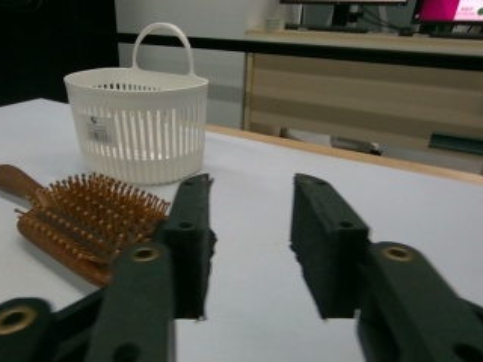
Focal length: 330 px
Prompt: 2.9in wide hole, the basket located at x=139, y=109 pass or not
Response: no

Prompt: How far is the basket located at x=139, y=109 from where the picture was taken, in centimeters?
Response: About 30.3cm from the camera.

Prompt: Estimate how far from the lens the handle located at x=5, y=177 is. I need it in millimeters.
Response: It's roughly 319mm from the lens.

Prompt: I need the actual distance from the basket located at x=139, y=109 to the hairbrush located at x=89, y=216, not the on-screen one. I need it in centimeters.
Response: About 11.4cm apart.

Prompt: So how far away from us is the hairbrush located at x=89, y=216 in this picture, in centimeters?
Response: That's 23.9cm.

